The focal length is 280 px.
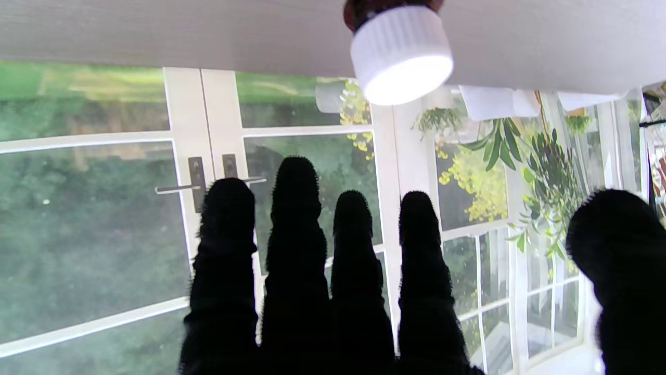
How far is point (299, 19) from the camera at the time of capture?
287mm

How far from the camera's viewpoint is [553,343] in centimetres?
74.4

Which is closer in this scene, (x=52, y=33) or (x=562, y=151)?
(x=52, y=33)

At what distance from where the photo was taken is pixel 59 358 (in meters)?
0.311

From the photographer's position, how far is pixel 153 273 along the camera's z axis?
34.8 centimetres

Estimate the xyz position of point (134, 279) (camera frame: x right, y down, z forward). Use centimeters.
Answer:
(-24.8, 11.3, 34.0)

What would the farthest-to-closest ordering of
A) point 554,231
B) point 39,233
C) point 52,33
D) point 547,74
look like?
point 554,231 → point 547,74 → point 39,233 → point 52,33

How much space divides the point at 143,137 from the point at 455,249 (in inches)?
21.71

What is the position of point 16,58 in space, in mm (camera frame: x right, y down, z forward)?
(-338, -132, 289)

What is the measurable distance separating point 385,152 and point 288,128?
0.173 metres

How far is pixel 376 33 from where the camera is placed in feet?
0.267

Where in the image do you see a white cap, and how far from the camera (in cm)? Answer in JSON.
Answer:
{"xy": [399, 54], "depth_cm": 7.9}

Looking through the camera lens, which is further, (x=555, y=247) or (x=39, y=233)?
(x=555, y=247)

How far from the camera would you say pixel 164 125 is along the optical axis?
354 millimetres

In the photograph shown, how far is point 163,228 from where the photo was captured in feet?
1.156

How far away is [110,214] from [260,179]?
179mm

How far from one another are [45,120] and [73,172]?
6.3 centimetres

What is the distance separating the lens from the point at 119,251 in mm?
334
